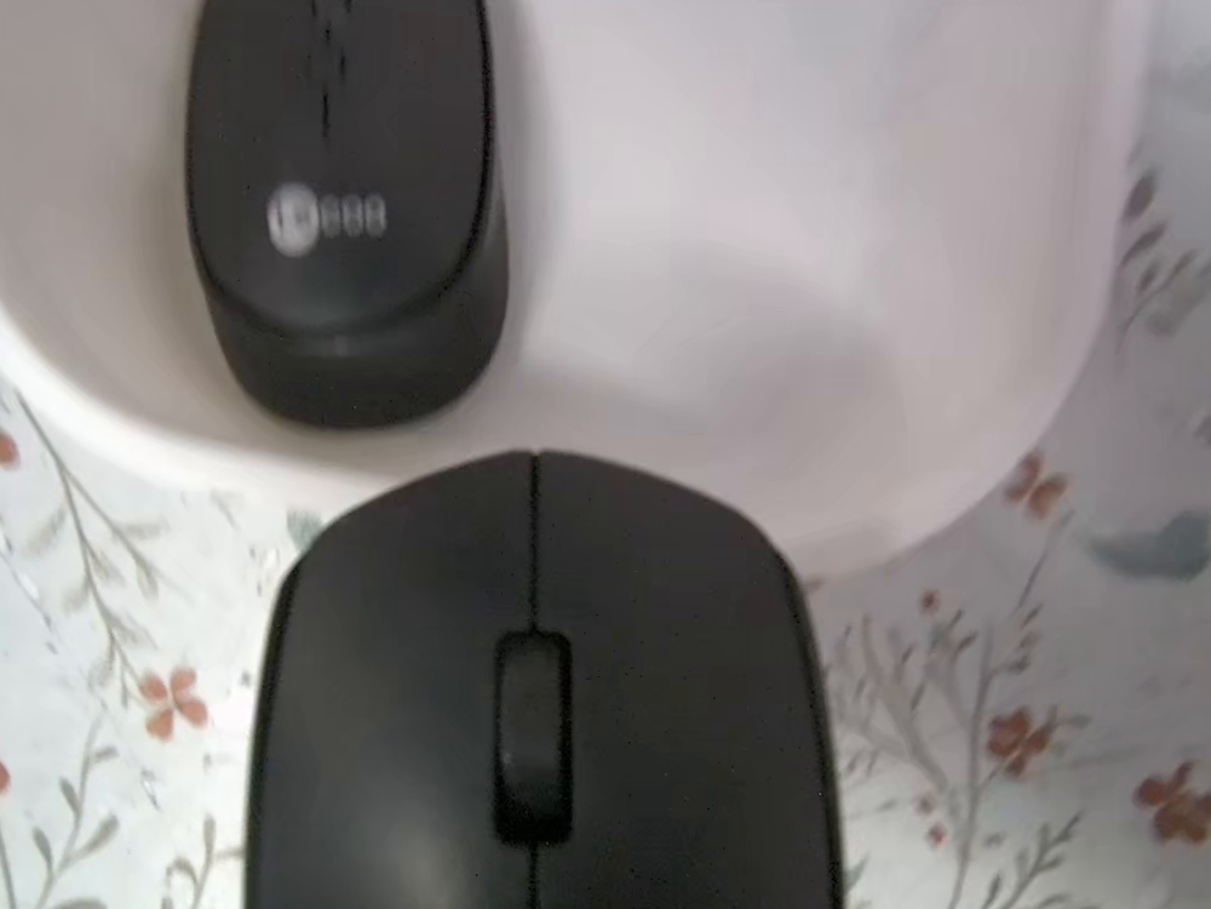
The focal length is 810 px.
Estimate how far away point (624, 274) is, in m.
0.177
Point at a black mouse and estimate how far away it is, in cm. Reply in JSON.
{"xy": [348, 198], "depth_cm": 14.4}
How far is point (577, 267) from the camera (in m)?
0.177
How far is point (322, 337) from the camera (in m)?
0.142
